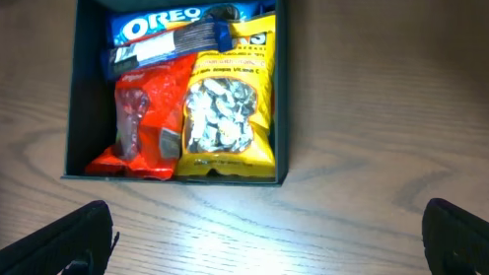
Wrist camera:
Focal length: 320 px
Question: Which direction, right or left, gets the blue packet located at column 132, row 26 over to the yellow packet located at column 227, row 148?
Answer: right

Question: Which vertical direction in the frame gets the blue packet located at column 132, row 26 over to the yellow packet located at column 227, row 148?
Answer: down

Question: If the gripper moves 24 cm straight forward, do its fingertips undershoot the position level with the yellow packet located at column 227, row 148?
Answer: no

